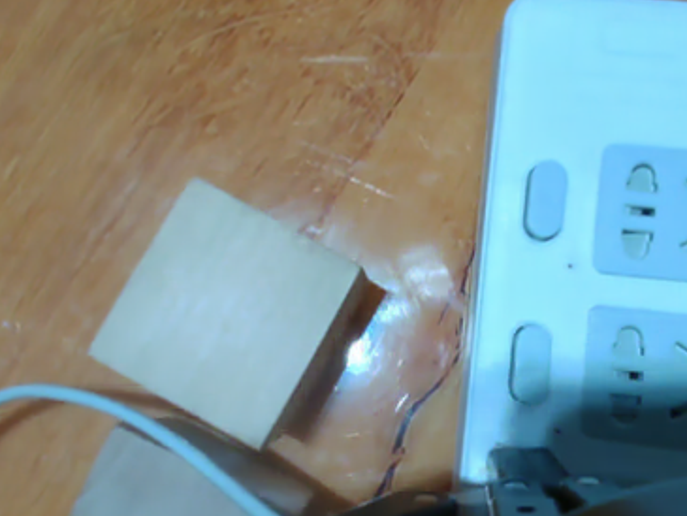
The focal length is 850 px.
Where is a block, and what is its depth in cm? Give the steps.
Location: (224, 328)
Endpoints: (184, 407), (285, 227)
Apparent size = √((285 - 184)² + (407 - 227)²) = 206 px
Actual size ≈ 4.9 cm
Depth = focal length · actual size / apparent size = 850 · 4.9 / 206 = 20.2 cm
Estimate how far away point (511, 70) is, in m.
0.209
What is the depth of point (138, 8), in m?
0.265
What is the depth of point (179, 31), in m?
0.264
